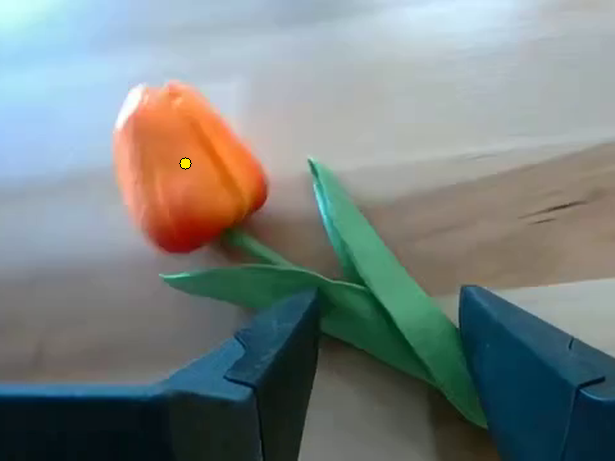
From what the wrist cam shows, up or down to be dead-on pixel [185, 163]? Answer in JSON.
{"estimate": "up"}
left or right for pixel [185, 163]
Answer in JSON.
{"estimate": "left"}
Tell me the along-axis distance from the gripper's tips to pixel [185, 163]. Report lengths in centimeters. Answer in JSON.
{"estimate_cm": 0.9}
